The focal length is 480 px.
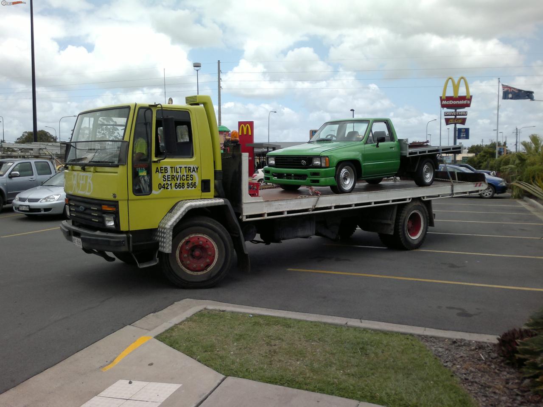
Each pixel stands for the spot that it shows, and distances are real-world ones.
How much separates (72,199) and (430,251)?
23.7ft

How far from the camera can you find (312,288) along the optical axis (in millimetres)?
7227

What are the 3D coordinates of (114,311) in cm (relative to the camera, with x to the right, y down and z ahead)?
(-195, 134, 600)

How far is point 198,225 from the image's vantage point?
6965mm

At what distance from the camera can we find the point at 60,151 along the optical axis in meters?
22.4

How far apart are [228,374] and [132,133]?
3647 mm

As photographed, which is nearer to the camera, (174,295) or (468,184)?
(174,295)

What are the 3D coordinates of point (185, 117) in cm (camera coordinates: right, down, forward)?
(-123, -123, 695)

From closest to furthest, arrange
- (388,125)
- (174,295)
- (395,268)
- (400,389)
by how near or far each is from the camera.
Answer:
1. (400,389)
2. (174,295)
3. (395,268)
4. (388,125)

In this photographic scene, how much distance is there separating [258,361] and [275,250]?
239 inches

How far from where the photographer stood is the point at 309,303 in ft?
21.2

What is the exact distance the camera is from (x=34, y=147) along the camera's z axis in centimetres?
2016

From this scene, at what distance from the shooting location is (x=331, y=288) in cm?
721

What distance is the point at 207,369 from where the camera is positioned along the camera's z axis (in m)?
4.23

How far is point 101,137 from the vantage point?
6777mm

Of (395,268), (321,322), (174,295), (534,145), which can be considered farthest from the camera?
(534,145)

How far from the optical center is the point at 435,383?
3941mm

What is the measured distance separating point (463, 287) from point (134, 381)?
529 centimetres

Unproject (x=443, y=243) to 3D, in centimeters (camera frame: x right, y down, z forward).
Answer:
(407, 94, 1141)

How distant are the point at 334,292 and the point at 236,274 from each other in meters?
1.88

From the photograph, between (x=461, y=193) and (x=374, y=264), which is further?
(x=461, y=193)

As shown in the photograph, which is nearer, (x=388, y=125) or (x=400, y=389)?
(x=400, y=389)

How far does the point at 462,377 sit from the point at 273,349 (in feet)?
5.50
